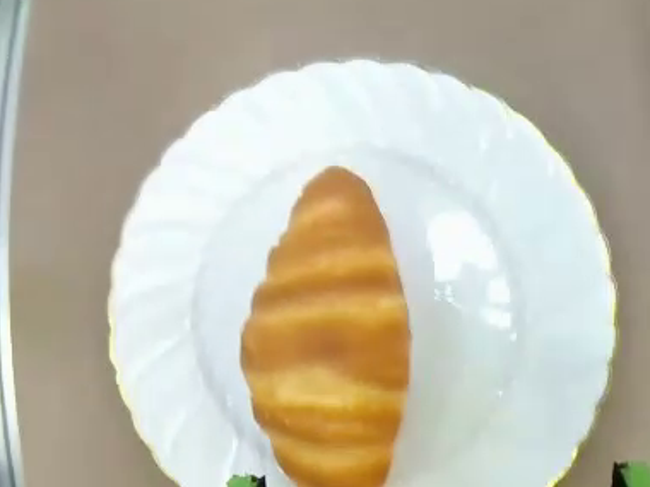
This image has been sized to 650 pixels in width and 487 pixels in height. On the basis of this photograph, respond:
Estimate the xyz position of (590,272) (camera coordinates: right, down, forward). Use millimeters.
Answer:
(109, 10, 237)

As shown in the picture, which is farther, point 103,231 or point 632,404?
point 103,231

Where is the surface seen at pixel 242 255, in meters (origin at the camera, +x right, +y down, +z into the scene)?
(-0.037, 0.005, 0.276)

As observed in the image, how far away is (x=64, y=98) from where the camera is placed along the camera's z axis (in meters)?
0.31

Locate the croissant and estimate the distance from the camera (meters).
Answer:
[325, 344], 0.221 meters

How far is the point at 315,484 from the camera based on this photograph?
0.752 feet

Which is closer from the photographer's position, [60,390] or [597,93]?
[597,93]

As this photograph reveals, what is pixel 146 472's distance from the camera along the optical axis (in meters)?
0.28

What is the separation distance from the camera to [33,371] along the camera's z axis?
30.3cm

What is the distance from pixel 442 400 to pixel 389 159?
106 mm

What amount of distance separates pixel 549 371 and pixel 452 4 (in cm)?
17.2

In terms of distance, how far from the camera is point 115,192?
29.8 cm

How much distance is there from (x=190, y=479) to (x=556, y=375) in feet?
0.56

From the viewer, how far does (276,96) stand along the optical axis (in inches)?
10.67

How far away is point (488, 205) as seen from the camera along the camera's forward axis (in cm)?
25.4

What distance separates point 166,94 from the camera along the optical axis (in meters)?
0.30

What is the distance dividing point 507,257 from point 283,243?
9.3cm

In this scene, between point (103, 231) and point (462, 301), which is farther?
point (103, 231)

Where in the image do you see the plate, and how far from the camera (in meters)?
[544, 234], 0.246 meters
